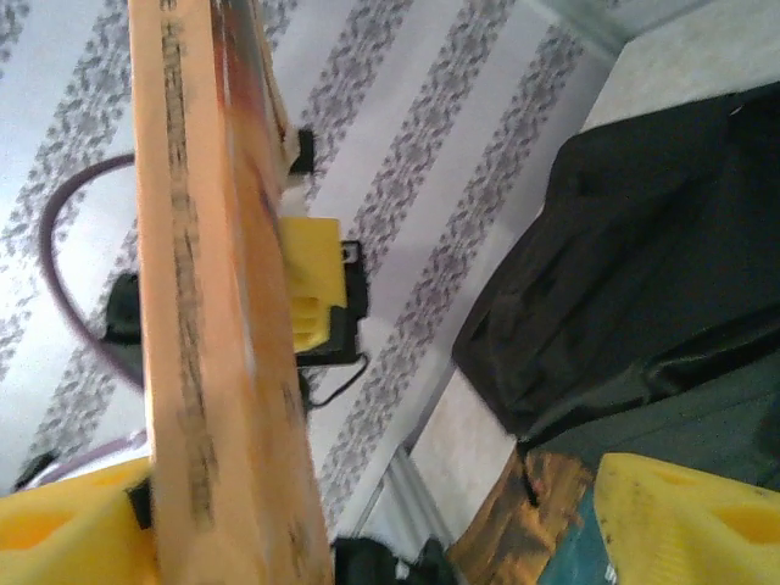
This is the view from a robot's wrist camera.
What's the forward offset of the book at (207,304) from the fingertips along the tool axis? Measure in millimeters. Around 6 mm to go.
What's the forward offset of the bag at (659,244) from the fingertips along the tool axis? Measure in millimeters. Around 252 mm to go.
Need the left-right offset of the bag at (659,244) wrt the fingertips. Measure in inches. Maybe 7.6 in to the right.
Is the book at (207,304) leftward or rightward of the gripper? Left for the book at (207,304).
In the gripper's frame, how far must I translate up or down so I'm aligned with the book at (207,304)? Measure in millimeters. You'd move 35 mm up.
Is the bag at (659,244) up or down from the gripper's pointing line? You'd move down.
